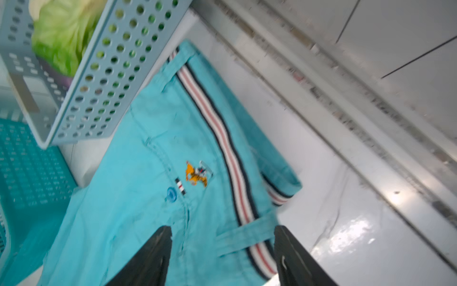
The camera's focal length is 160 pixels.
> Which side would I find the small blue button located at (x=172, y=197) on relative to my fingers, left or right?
Left!
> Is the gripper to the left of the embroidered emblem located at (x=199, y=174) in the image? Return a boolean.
false
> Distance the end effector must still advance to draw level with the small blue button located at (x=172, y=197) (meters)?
Around 0.084 m to go.
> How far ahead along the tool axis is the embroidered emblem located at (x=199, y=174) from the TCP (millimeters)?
Roughly 78 mm.
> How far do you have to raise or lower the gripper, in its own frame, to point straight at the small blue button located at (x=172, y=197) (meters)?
Shift 0.054 m down.
